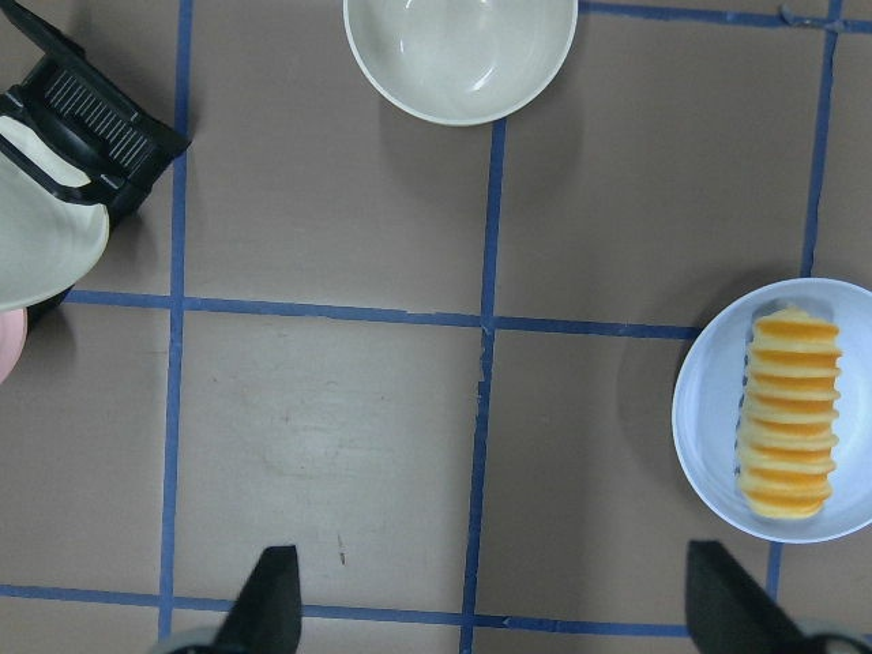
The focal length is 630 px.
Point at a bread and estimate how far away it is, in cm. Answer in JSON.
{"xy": [788, 439], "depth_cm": 45.5}
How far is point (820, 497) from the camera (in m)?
0.460
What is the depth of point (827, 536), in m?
0.477
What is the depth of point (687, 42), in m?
0.474
